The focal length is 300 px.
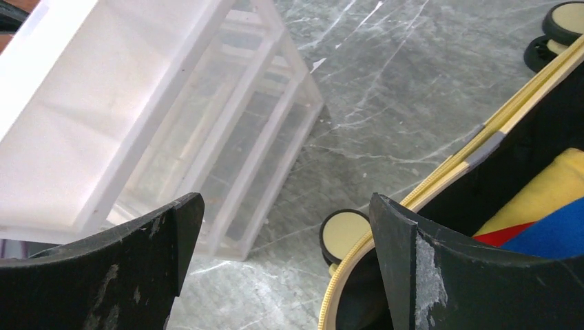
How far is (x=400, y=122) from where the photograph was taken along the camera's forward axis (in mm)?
350

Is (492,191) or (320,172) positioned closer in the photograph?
(492,191)

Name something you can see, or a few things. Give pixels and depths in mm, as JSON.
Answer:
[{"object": "wheel", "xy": [344, 230], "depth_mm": 278}]

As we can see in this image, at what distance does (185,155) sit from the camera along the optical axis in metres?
0.232

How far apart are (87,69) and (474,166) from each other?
0.795ft

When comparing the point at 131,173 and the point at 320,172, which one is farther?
the point at 320,172

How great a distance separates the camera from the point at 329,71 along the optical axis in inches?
16.18

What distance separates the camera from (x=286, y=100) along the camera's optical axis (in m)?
0.318

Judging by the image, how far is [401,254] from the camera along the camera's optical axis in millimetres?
104

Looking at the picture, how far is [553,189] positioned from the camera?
9.31 inches

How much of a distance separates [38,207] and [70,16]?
10.3 cm

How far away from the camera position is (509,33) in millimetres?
341

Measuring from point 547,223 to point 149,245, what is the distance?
0.240 metres

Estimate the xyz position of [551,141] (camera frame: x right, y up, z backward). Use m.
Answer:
(0.223, 0.019, -0.260)

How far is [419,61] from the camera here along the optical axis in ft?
1.208

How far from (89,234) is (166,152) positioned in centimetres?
7.1

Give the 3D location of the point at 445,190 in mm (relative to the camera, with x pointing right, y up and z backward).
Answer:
(107, -19, -214)

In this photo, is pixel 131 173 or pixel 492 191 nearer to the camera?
pixel 131 173
